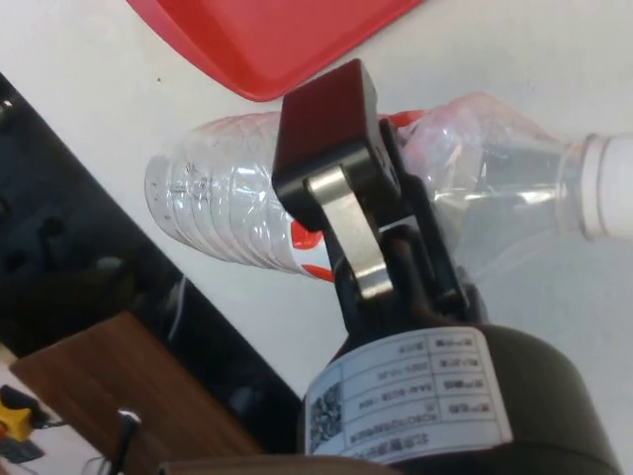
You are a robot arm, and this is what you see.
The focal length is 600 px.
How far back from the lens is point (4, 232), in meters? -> About 1.045 m from the camera.
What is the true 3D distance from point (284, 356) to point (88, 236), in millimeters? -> Best guess: 447 mm.
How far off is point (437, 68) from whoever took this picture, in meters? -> I'd say 0.418 m.
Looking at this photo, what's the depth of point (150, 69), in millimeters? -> Roughly 509 mm from the viewpoint.
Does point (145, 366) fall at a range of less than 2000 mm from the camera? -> yes
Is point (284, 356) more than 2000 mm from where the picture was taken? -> no
